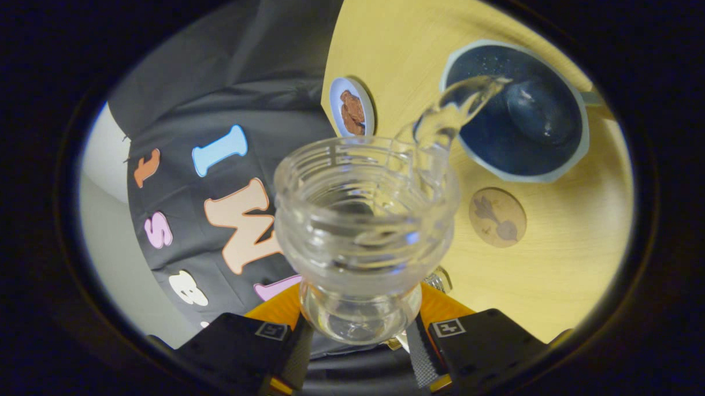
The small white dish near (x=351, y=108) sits 36.6 cm from the camera.
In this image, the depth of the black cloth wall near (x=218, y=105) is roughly 64.6 cm.
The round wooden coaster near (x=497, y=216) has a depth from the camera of 17.3 cm.
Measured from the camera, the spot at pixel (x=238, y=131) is 66.3 cm away.
